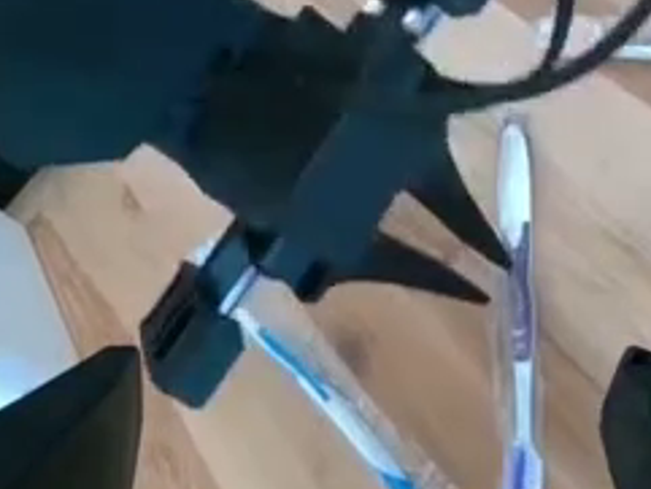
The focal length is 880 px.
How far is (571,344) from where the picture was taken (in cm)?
35.8

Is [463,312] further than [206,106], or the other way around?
[463,312]

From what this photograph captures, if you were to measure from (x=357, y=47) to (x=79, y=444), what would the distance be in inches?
6.05

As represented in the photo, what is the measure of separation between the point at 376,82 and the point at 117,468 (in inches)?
5.38

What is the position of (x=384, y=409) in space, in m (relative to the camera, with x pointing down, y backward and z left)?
(0.073, -0.392, -0.026)

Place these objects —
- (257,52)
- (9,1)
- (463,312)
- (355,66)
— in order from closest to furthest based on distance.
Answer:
1. (9,1)
2. (355,66)
3. (257,52)
4. (463,312)

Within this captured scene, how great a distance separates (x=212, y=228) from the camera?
1.609 feet

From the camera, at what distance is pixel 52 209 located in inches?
22.73

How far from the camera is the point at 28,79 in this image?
18.0 centimetres

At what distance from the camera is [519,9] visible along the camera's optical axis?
433mm

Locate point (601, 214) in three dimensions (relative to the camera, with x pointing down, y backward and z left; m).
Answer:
(-0.013, -0.372, -0.115)

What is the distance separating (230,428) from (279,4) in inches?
10.12

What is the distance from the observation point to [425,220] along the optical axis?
0.414 m

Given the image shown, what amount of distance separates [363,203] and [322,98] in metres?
0.029

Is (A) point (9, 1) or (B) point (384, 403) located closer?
(A) point (9, 1)

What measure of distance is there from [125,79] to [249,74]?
5.3 cm

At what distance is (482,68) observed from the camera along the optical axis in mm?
432

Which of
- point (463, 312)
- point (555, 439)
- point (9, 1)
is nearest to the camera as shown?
point (9, 1)

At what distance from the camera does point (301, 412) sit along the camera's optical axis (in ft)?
1.361

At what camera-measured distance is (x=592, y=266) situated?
0.365 metres

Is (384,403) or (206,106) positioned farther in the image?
(384,403)

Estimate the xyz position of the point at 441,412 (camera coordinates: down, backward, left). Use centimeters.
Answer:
(7.1, -37.7, -4.9)

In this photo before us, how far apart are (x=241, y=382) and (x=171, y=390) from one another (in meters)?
0.162
